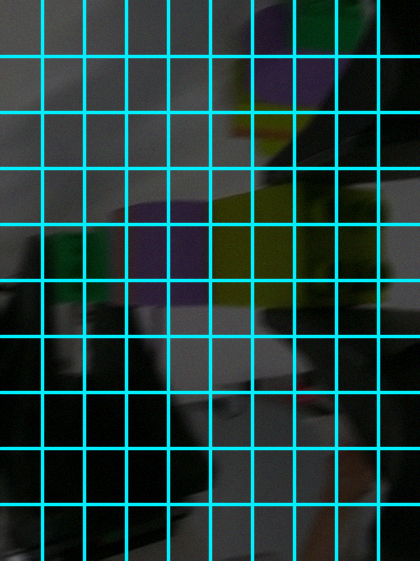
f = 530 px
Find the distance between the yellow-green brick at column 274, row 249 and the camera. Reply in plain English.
The camera is 13.2 cm from the yellow-green brick at column 274, row 249.
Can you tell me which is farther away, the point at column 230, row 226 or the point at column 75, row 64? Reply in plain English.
The point at column 75, row 64, I'd say.
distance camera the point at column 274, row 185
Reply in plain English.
Somewhere near 13.5 cm.
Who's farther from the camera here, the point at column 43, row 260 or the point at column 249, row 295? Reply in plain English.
The farther one is the point at column 43, row 260.
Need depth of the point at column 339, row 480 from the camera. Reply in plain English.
105.8 cm from the camera.
